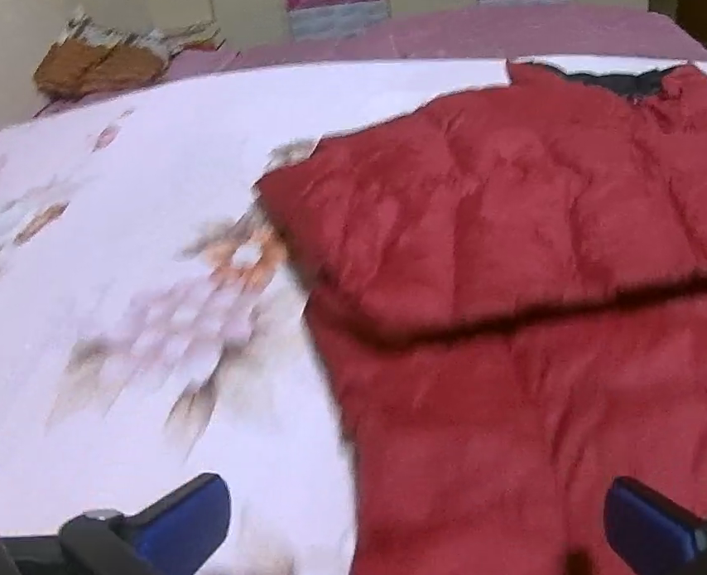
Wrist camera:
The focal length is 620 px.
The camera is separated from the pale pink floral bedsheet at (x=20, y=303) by 33.6 centimeters.
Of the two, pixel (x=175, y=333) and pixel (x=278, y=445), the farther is pixel (x=175, y=333).
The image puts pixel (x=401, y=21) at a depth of 186.0 centimeters.
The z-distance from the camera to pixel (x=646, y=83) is 46.4 centimeters.
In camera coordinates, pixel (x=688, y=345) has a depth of 21.0 centimeters.
